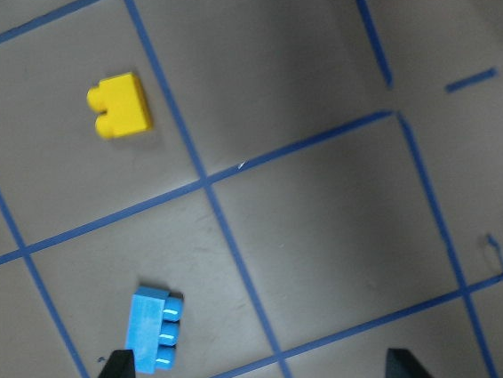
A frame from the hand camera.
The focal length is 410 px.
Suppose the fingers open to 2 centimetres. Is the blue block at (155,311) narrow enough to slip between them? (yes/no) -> No.
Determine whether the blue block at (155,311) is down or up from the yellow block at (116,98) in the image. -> Down.
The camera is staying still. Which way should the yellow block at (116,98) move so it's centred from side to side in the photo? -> Right.
